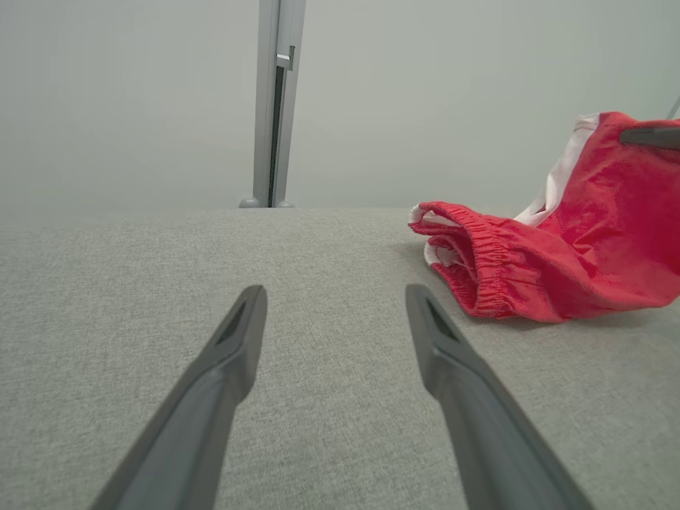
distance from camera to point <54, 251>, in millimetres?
About 243 mm.
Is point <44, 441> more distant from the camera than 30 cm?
no
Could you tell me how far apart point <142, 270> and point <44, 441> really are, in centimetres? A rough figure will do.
About 12 cm apart.
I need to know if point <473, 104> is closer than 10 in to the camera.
no
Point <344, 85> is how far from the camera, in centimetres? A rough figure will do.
The camera is 61 cm from point <344, 85>.
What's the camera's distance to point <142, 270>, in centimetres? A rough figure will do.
The camera is 24 cm from point <142, 270>.
